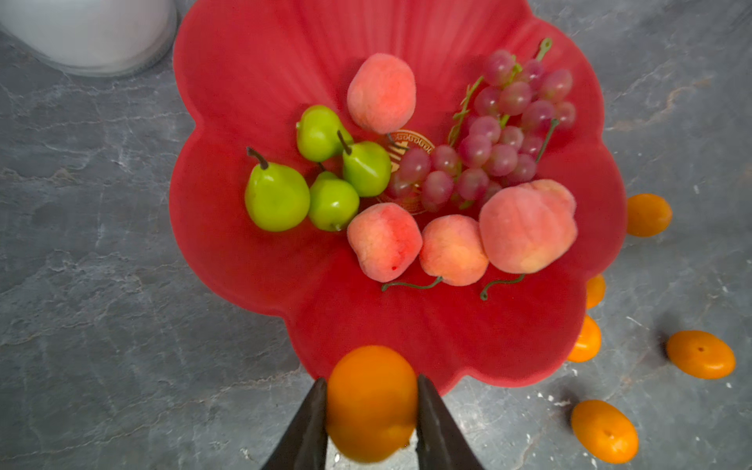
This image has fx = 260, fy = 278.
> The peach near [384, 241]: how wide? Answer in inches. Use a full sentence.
The width of the peach near [384, 241] is 1.5 inches.
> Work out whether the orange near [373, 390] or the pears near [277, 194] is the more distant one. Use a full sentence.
In this photo, of the orange near [373, 390] and the pears near [277, 194], the more distant one is the pears.
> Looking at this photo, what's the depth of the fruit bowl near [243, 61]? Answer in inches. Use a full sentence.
The picture puts the fruit bowl near [243, 61] at a depth of 5.5 inches.
